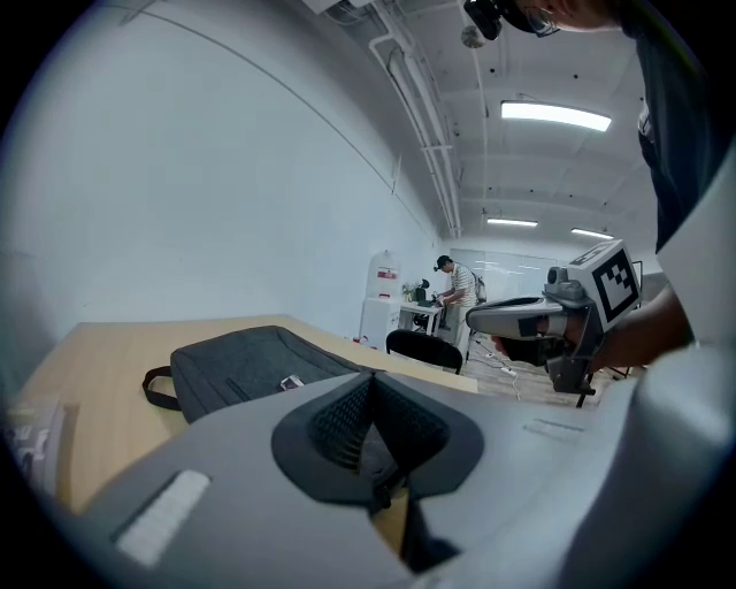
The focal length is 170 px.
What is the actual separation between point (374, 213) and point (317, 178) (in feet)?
2.291

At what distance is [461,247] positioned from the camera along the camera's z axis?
4.087 meters

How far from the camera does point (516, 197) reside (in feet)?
9.173

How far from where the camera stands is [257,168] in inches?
25.12

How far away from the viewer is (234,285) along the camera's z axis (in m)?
0.679

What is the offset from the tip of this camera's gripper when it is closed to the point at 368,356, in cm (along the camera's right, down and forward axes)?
(-1.1, 16.8, 46.7)

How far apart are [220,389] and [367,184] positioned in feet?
5.353

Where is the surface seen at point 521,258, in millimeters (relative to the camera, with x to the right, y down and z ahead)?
(3722, -826, 3417)

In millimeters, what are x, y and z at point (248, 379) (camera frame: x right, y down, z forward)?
(-214, 155, 254)

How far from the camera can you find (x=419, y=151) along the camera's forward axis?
2300mm

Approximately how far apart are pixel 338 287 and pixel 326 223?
1.532 feet

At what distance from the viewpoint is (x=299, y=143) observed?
0.778 metres

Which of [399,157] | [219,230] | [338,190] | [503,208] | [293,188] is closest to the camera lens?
[219,230]

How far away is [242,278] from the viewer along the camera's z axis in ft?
2.324

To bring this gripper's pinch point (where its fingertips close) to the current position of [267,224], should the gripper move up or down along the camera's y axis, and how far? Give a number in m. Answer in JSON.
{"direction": "up", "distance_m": 0.388}

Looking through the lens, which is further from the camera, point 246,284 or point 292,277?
point 292,277

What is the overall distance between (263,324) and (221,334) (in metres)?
0.211

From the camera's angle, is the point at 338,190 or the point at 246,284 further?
the point at 338,190

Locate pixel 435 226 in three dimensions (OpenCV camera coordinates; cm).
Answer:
(144.8, -145.1, 355.3)

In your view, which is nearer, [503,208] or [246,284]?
[246,284]

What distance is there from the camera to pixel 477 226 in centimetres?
387.3

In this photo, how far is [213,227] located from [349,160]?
3.492 feet

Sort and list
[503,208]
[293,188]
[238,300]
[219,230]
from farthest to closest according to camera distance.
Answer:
[503,208] → [293,188] → [238,300] → [219,230]

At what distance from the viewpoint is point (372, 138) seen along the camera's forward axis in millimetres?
1313

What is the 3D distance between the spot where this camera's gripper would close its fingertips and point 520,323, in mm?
147

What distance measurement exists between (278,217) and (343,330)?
37.86 inches

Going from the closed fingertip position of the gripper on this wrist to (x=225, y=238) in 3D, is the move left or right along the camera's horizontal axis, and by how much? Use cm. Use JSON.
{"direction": "left", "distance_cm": 62.9}
